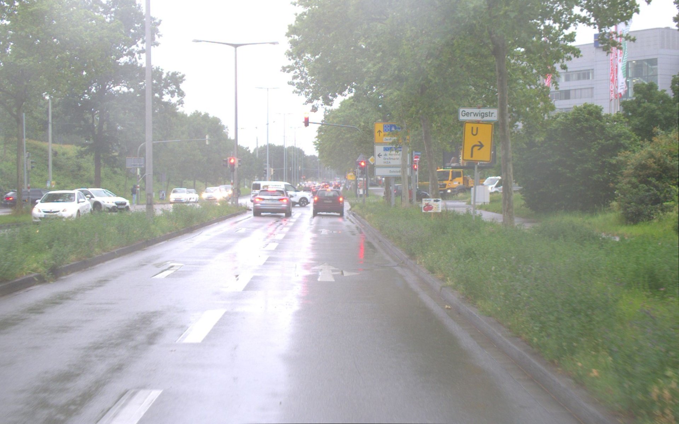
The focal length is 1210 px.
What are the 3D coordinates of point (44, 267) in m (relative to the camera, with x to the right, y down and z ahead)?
(-4.54, 0.92, 18.75)

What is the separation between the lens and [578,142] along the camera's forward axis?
180 feet

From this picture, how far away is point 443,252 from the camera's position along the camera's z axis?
21704 millimetres

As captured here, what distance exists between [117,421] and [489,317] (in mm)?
6389

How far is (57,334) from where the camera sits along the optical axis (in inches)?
490

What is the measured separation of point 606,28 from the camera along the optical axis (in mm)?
26171

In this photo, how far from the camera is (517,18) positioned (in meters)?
20.7

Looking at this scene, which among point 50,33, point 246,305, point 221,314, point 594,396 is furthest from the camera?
point 50,33

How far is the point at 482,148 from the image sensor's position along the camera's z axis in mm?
22920

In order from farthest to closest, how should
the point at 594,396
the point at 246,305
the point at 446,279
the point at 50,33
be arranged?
the point at 50,33 > the point at 446,279 > the point at 246,305 > the point at 594,396

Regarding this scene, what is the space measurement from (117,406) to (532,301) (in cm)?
455

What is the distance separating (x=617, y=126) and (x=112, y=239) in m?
34.3

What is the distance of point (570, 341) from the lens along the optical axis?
380 inches

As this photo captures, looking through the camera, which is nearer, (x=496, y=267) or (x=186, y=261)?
(x=496, y=267)

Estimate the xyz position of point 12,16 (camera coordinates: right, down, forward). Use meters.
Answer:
(-15.76, -9.21, 58.72)

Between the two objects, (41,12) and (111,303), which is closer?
(111,303)

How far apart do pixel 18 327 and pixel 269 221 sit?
43772 mm

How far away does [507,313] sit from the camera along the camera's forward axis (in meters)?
12.8

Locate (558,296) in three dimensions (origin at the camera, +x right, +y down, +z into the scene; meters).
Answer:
(1.94, 0.78, 10.63)

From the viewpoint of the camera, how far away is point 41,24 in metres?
53.0

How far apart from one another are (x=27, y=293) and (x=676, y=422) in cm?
1178

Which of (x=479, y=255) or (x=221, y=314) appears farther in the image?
(x=479, y=255)

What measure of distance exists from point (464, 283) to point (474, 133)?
247 inches
